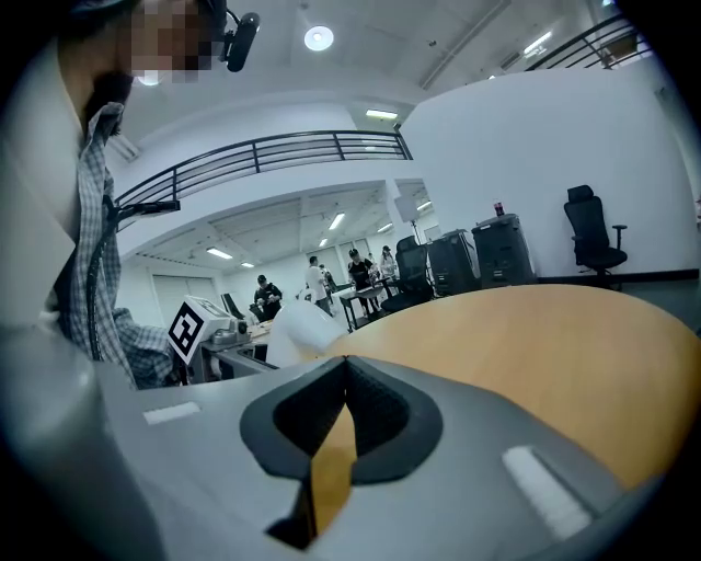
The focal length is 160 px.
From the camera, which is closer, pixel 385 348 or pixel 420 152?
pixel 385 348

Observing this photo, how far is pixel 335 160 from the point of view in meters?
2.123

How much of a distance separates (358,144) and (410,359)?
3.000 m

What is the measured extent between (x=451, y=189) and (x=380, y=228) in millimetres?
2427

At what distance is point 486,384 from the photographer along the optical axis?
194 mm

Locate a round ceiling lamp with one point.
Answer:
(320,38)

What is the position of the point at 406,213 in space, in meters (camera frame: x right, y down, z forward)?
(0.681, -0.774, 1.922)

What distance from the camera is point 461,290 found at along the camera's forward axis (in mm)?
1808

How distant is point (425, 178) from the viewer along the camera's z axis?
2.285 meters

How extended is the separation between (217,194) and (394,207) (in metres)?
2.349

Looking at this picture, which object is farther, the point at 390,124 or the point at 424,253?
the point at 390,124

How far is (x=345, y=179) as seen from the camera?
206.4 centimetres

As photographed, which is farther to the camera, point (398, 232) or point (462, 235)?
point (398, 232)

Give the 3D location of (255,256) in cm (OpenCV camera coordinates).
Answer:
(-242.4, -47.6, 384.1)

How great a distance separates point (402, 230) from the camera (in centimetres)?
225.5

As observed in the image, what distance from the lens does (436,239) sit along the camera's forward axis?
6.434ft

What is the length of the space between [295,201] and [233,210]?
0.926 meters

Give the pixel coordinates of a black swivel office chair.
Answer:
(594, 235)

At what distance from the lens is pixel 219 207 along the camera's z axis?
5.139 ft
